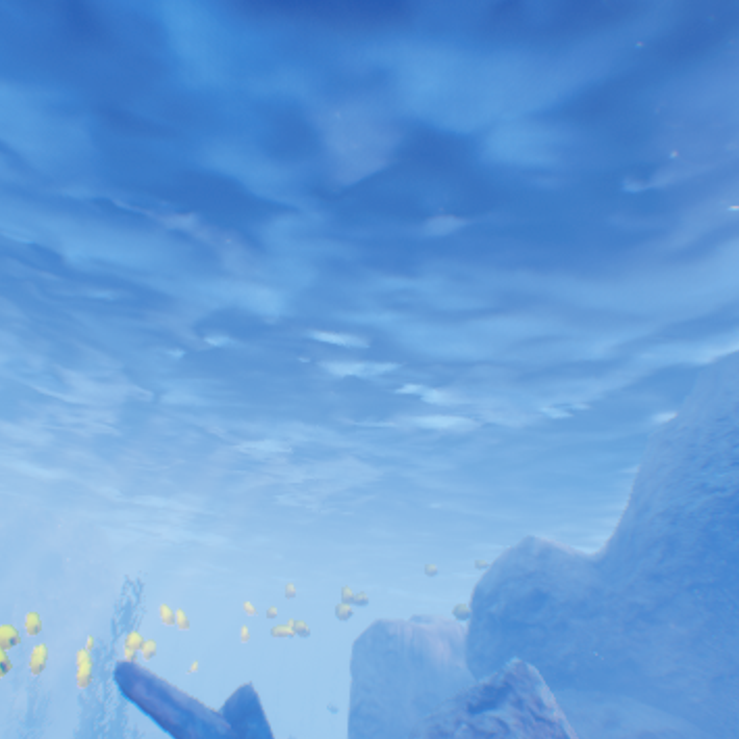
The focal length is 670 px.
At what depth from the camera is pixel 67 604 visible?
3643 centimetres

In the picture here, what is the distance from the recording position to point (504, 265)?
46.6 feet

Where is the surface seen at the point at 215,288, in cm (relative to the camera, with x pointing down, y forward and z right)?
(-180, 1538, -360)

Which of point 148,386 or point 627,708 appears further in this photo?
point 148,386

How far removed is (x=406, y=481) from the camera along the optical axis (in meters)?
28.5

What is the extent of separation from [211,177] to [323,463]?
53.7 ft

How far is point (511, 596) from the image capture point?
16.5 meters

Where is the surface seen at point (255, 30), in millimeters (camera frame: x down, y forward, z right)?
(-4556, 9555, -1613)

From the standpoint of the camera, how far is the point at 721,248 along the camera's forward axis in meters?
13.5

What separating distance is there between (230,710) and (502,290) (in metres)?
10.2

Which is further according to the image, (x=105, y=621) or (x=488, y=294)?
(x=105, y=621)

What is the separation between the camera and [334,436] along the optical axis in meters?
23.8

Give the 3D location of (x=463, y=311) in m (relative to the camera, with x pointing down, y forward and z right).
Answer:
(-1.24, 15.85, 2.08)

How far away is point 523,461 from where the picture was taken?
25142 mm

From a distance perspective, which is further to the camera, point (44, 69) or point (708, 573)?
point (708, 573)

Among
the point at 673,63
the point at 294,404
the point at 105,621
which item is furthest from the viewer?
the point at 105,621

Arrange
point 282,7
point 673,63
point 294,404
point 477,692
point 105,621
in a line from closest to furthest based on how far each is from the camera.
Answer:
point 282,7 < point 673,63 < point 477,692 < point 294,404 < point 105,621

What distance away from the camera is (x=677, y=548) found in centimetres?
1506

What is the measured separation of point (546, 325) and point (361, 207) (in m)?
5.91

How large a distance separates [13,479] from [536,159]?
1218 inches

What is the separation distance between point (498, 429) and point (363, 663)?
868 centimetres

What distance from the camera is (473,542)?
38727 millimetres

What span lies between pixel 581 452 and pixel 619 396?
4.87 metres
